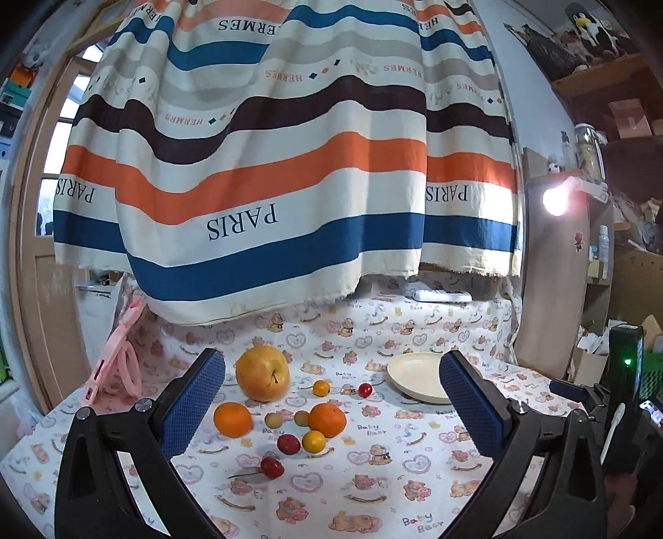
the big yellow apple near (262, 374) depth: 334 millimeters.
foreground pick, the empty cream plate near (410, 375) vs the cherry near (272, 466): The cherry.
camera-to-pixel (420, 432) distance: 294 millimeters.
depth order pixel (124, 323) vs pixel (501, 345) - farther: Pixel (501, 345).
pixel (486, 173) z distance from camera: 429 millimeters.
